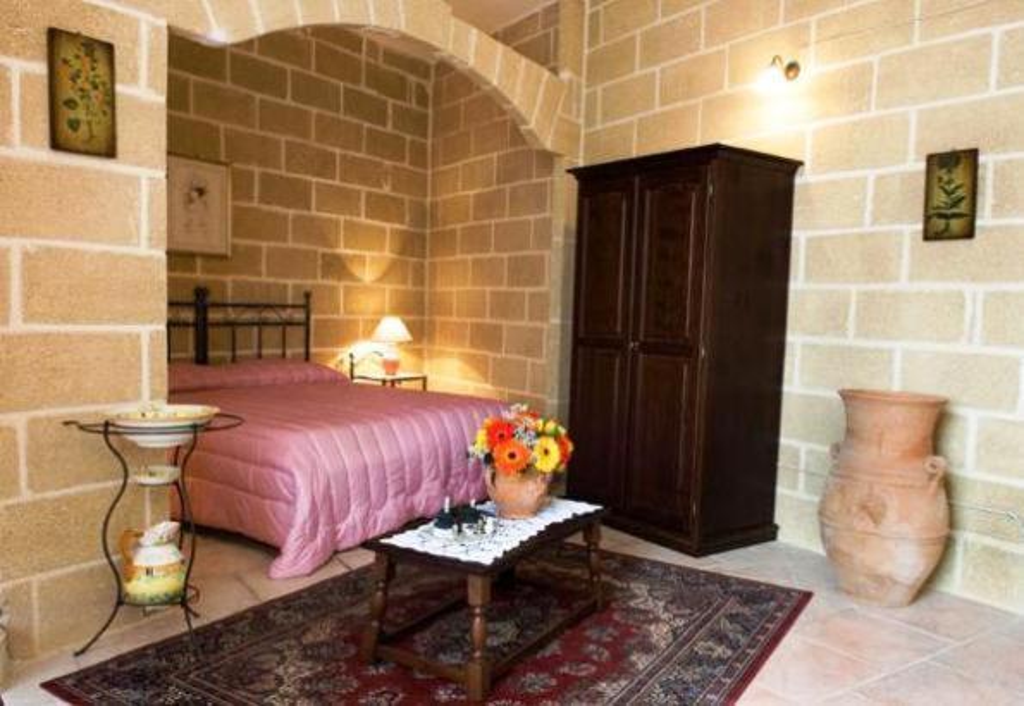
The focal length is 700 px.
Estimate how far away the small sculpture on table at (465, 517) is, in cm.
216.8
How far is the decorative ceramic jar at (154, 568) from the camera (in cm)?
213.1
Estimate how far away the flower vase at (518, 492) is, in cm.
227.5
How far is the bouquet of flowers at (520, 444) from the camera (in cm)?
229.0
